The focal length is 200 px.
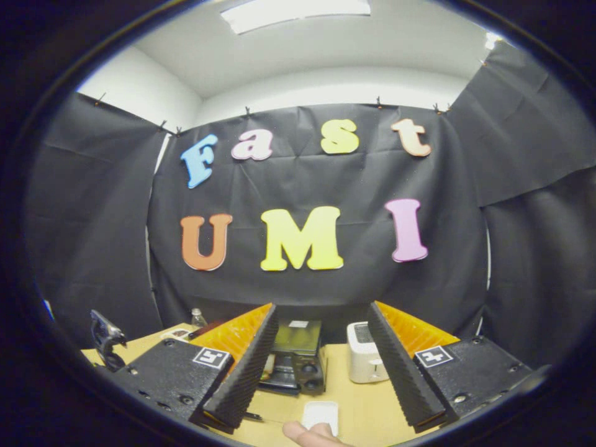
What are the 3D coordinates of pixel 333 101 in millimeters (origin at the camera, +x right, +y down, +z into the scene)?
(220, -946, 1110)

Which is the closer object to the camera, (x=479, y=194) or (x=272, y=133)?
(x=479, y=194)

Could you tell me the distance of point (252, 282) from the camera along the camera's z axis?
853 mm

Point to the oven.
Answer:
[295,357]

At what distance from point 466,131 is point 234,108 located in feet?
5.65

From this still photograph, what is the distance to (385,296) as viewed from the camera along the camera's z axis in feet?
2.51

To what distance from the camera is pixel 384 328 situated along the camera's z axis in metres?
0.10

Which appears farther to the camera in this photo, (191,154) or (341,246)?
(191,154)

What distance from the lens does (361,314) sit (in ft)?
2.51

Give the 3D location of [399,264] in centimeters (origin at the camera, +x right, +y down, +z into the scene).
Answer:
(44.0, 20.1, 77.5)

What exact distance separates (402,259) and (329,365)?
576mm

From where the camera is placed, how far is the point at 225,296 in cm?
82.4

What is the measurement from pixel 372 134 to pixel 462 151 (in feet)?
1.82

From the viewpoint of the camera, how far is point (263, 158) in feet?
3.30

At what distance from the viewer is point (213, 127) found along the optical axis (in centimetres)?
108.9

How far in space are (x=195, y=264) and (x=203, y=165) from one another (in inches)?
24.72

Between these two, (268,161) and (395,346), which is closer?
(395,346)

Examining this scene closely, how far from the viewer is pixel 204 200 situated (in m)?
0.99
